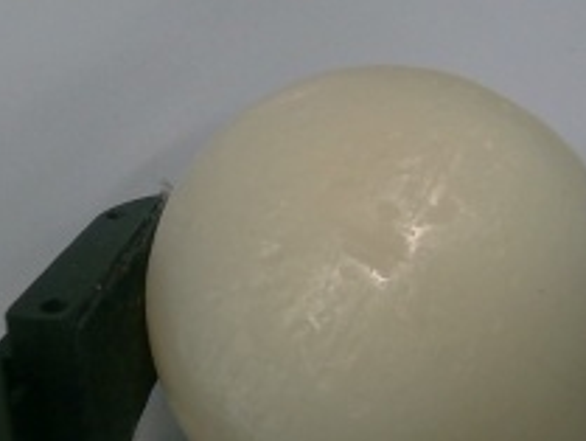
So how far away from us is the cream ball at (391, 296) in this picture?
6.6 cm
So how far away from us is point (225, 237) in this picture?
7.2 cm
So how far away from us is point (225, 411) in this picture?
6.6 cm
